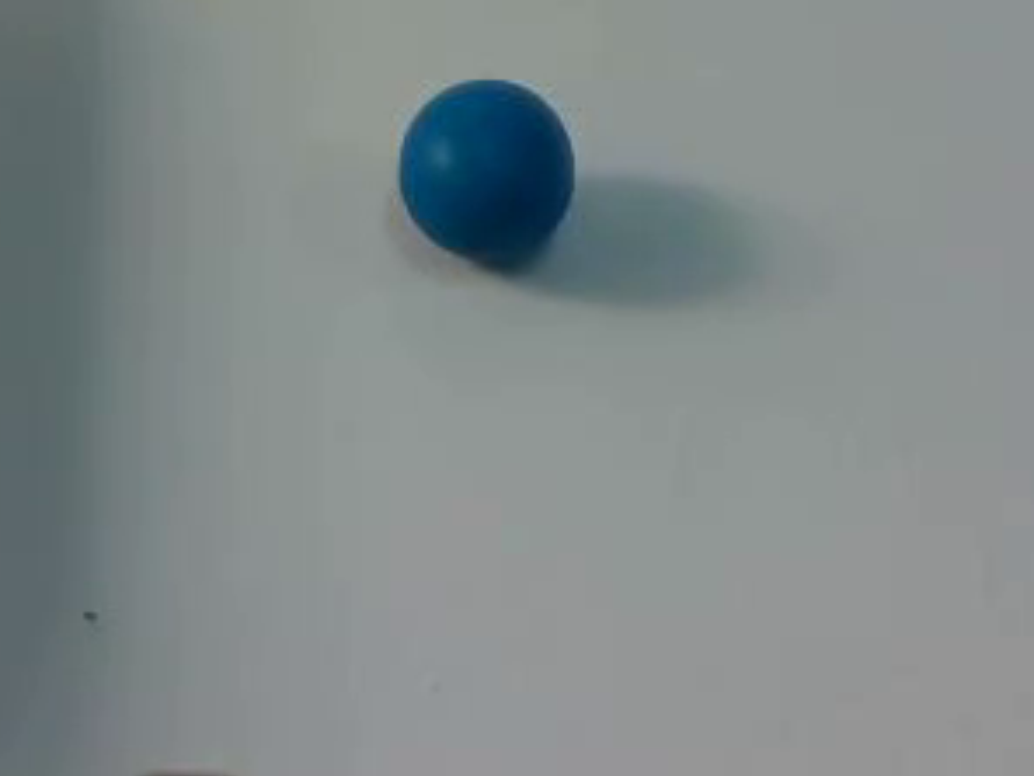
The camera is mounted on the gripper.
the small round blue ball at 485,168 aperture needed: 4.4 cm.
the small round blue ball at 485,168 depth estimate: 49.2 cm.
